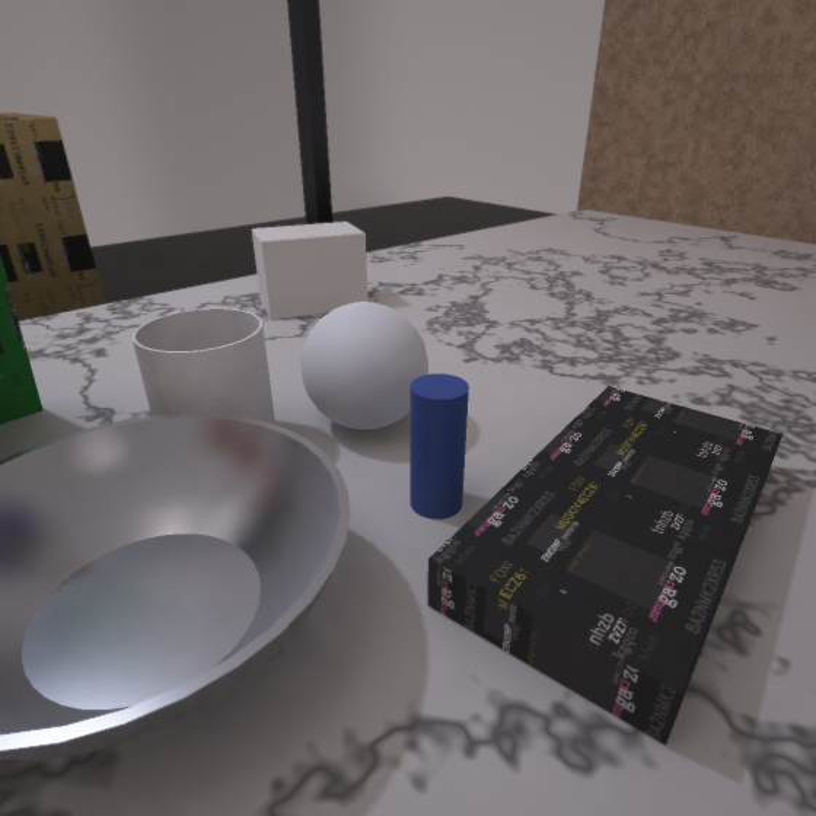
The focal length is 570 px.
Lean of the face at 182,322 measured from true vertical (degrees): 0 degrees
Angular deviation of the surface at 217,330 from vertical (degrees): 0 degrees
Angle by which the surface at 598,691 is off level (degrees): 90 degrees
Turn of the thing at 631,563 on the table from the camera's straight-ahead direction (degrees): 38 degrees
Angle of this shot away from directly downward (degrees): 61 degrees
